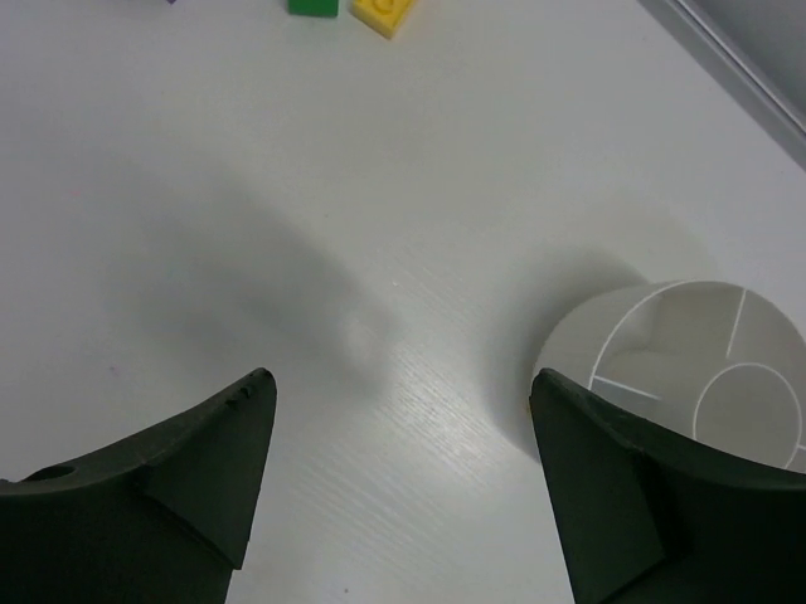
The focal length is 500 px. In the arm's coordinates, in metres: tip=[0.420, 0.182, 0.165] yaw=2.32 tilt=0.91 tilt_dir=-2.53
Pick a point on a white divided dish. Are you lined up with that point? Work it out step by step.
White divided dish: at (700, 357)
Spot straight below the gripper: (356, 357)
Offset right in the picture ≈ 0.178 m
Offset up in the picture ≈ 0.001 m
Picture right, in the arm's axes = (cos(yaw), sin(yaw)) = (cos(2.32), sin(2.32)) = (-0.681, 0.732)
Picture up, in the arm's axes = (-sin(yaw), cos(yaw)) = (-0.732, -0.681)
Move = offset right × picture right + offset up × picture up = 0.178 × (-0.681, 0.732) + 0.001 × (-0.732, -0.681) = (-0.122, 0.130) m
New position = tip + move = (0.420, 0.182) + (-0.122, 0.130) = (0.298, 0.312) m
Distance to move = √((-0.122)² + 0.130²) = 0.178 m
Lined up (within 0.02 m)? 0.178 ≥ 0.02, so no
